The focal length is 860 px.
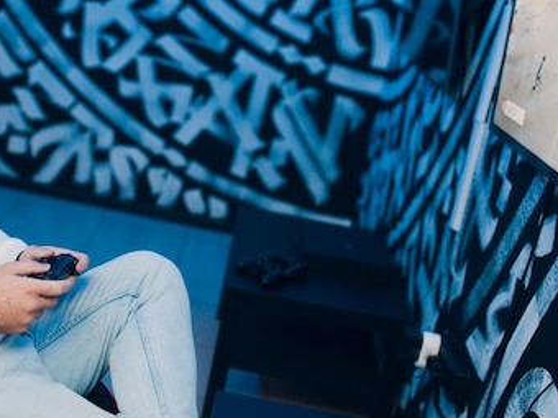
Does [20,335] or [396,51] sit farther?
[396,51]

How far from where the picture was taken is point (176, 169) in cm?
402

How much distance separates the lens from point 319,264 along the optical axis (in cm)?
251

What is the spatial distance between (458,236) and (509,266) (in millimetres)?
418

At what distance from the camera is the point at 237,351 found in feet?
8.08

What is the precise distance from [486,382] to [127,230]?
93.3 inches

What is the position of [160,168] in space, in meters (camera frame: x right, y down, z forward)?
(-0.56, -0.19, 4.01)

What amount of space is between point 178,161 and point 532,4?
259cm

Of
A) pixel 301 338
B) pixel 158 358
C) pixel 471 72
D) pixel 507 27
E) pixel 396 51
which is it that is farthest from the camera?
pixel 396 51

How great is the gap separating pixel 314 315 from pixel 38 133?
2161mm

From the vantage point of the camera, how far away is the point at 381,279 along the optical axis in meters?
2.51

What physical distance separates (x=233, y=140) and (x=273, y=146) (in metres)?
0.18

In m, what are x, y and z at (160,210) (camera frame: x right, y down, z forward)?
(-0.56, 0.01, 4.04)

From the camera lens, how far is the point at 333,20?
12.5 feet

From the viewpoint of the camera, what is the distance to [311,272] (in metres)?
2.50

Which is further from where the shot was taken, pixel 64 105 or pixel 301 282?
pixel 64 105

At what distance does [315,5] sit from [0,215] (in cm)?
165

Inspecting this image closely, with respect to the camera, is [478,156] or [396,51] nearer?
[478,156]

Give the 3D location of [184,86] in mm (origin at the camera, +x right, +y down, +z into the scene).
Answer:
(-429, -559, 3898)

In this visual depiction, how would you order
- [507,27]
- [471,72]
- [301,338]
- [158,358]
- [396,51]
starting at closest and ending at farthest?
1. [158,358]
2. [507,27]
3. [471,72]
4. [301,338]
5. [396,51]

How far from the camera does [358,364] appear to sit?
2.56 metres

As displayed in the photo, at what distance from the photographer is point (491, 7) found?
207 cm

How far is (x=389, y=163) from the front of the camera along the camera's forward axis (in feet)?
11.1
